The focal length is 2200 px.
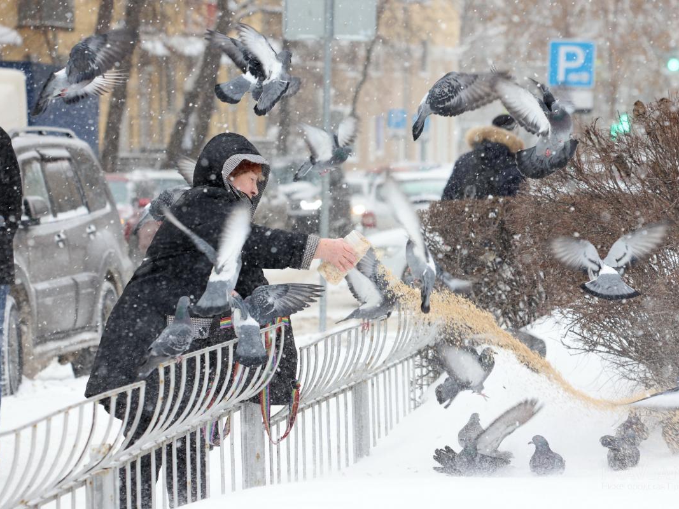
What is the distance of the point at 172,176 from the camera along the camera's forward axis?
3845 centimetres

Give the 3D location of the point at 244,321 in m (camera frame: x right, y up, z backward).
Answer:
(-0.34, -0.24, -7.89)

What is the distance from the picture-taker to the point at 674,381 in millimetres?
10931

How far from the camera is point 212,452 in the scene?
37.6 feet

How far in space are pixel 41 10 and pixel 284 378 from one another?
2999 cm

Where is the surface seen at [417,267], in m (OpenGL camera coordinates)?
(0.36, -0.06, -10.05)

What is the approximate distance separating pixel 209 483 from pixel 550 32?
180 feet

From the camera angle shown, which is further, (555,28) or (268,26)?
(555,28)

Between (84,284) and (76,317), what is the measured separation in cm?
30

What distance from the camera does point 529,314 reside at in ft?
44.6

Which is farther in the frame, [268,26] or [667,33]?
[667,33]

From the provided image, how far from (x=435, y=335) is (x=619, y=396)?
1589 millimetres

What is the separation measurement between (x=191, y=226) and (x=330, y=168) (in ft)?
14.7

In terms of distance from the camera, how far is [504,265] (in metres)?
13.5

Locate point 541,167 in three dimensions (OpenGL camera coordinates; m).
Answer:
(1.00, 0.43, -10.88)

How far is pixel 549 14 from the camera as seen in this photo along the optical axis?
202 ft

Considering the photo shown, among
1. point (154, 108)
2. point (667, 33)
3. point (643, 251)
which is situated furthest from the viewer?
point (154, 108)

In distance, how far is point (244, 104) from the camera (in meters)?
75.3

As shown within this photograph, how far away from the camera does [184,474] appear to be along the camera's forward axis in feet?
27.7

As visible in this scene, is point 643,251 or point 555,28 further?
point 555,28

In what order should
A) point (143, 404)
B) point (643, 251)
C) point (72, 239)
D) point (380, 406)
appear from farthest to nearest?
point (72, 239) → point (380, 406) → point (643, 251) → point (143, 404)

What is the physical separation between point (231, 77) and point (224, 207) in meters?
44.6

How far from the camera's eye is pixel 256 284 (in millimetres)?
8650
